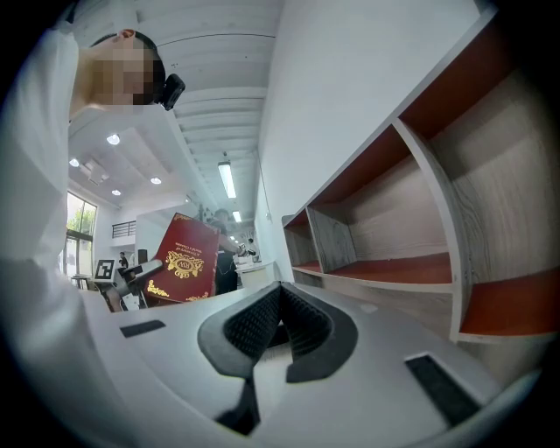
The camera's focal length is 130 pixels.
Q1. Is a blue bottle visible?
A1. no

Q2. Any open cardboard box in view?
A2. no

Q3. Looking at this photo, what's the depth of the spot at pixel (x=355, y=173)? Use inches.
A3. 9.9

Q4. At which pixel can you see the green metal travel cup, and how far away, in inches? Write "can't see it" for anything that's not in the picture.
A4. can't see it

